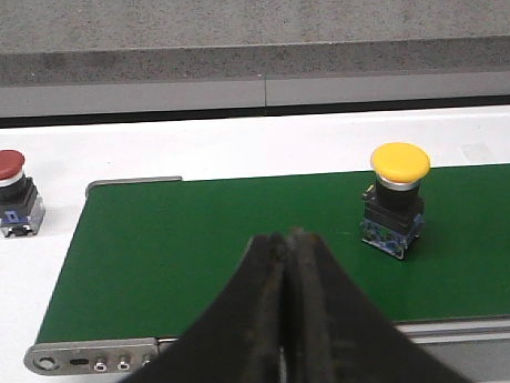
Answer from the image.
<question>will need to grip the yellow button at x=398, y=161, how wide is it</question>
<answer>3.7 cm</answer>
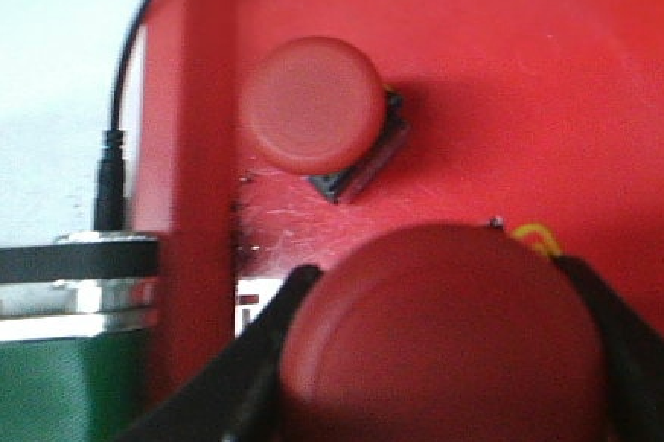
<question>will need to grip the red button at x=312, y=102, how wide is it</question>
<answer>3.7 cm</answer>
